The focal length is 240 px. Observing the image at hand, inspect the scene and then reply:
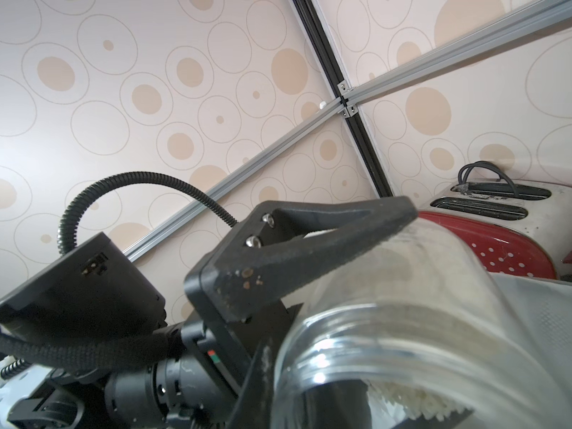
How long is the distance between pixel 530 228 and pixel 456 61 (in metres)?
0.268

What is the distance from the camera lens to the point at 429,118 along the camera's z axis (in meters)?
0.525

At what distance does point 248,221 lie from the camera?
0.122m

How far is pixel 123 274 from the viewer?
0.142 m

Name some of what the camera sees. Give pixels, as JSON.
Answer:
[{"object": "tipped jar", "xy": [410, 296]}]

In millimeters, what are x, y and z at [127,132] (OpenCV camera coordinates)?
(-352, -171, 535)

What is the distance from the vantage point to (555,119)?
0.354 m

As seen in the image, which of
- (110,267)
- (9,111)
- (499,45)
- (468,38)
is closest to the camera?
(110,267)

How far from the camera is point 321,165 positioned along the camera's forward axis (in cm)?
71.6

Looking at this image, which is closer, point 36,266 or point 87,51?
point 87,51

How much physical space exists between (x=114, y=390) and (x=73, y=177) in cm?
54.0

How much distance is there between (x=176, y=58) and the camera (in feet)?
1.784

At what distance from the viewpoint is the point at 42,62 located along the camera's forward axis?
1.535 ft

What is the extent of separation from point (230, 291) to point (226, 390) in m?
0.052

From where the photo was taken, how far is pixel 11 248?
19.73 inches

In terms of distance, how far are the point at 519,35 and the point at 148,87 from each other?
2.143 ft

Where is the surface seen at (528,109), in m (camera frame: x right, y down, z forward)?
(0.384, -0.155, 0.374)

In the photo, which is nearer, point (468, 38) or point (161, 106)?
point (468, 38)
